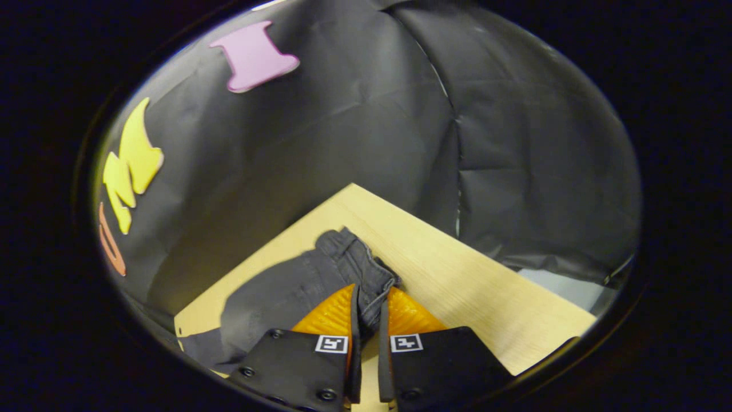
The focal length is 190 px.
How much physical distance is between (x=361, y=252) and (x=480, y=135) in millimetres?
566

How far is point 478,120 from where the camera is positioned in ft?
1.445

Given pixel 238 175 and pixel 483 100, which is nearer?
pixel 238 175

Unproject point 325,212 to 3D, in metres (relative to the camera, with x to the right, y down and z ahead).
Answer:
(-0.098, 0.004, 0.419)

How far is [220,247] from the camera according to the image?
1.138ft

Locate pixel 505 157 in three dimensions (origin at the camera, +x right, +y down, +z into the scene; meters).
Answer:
(0.467, -0.204, 0.467)

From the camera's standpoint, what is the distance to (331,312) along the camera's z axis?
8.9 centimetres

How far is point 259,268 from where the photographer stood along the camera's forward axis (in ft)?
1.115

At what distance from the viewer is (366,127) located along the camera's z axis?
1.390ft

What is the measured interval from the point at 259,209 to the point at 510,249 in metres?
1.038

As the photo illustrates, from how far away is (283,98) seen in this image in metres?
0.289

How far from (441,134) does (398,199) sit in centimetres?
26.4

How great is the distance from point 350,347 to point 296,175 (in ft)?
1.347

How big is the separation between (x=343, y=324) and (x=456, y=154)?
64.1 cm

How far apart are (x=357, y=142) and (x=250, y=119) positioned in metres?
0.267

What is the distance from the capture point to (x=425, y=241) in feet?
0.783

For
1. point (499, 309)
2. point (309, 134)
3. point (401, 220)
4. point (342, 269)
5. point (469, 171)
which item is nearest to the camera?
point (499, 309)

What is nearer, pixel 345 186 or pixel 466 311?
pixel 466 311

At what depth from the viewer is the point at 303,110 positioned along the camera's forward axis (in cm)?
33.3

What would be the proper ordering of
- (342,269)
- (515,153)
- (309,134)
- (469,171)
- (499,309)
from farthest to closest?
1. (469,171)
2. (515,153)
3. (309,134)
4. (342,269)
5. (499,309)

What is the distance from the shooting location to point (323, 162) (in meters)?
0.424

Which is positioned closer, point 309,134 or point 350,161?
point 309,134

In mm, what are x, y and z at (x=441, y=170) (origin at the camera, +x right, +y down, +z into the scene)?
(240, -148, 550)
